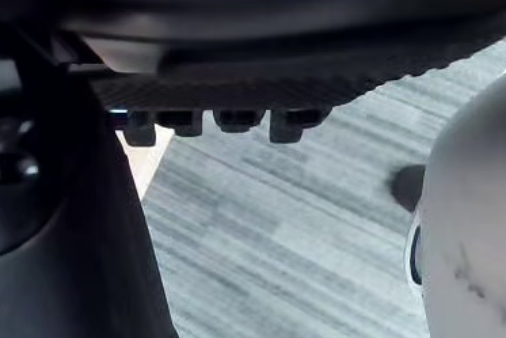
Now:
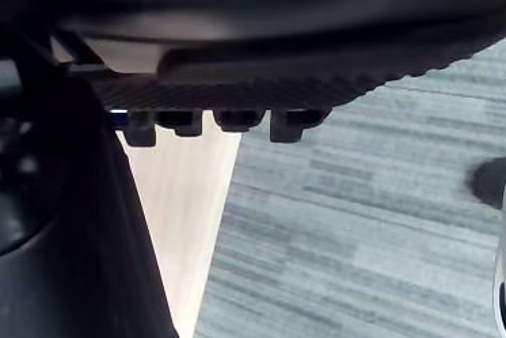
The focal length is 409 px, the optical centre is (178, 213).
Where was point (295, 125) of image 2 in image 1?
on the gripper
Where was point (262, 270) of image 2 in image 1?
[185, 231]
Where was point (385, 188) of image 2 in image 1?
[316, 173]
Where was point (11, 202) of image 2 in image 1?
on the gripper
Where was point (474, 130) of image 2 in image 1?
[404, 135]
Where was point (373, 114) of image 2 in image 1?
hidden
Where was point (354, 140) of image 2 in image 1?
hidden
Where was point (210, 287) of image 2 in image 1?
hidden
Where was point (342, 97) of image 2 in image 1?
on the gripper
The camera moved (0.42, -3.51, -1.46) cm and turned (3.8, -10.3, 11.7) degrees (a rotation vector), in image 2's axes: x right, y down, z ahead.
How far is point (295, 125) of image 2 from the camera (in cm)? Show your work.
In image 1: it moves with the camera, so can't triangulate
Depth by eye ≈ 10.1 cm
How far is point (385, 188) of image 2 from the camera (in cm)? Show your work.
In image 1: (316, 173)
Lens distortion: small
With the camera's turn undone = (316, 173) rotated by (-3.8, 10.3, -11.7) degrees = (393, 161)
Shift in y = 161 - 188 = -27 px
Pixels from centre = 161 - 213 = -52 px
Depth = (focal length * move down - pixels from centre * move ahead) / shift = (409 * (-3.51) - (-52) * (-1.46)) / (-27) = (-1435.59 - 75.92) / (-27) = -1511.51 / (-27) = 56.0 cm
